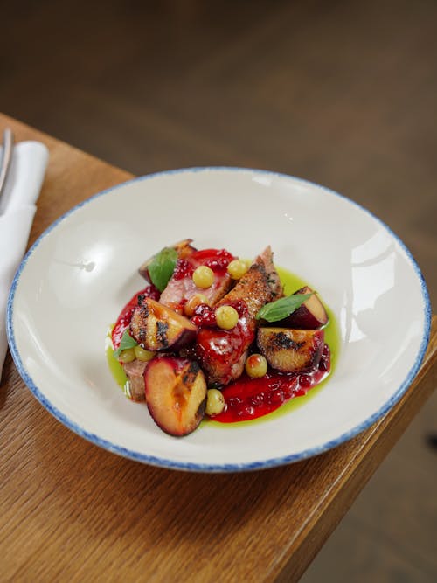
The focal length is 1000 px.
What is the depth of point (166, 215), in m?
0.757
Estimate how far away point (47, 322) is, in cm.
66.4
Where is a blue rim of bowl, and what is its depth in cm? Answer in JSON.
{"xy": [216, 467], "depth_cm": 55.1}
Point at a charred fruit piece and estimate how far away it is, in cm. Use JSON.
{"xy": [175, 394], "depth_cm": 60.6}
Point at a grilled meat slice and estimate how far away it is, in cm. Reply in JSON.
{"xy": [239, 338], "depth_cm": 65.0}
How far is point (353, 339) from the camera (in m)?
0.665
